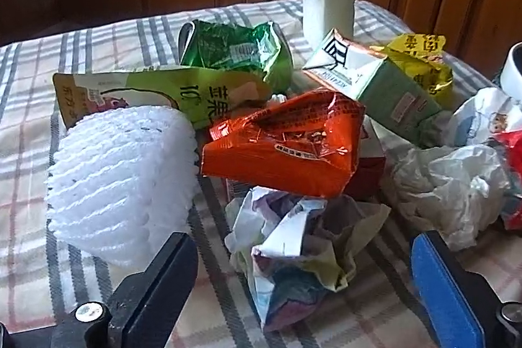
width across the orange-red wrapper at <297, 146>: 6 cm
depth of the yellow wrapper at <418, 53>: 28 cm
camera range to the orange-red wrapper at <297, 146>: 15 cm
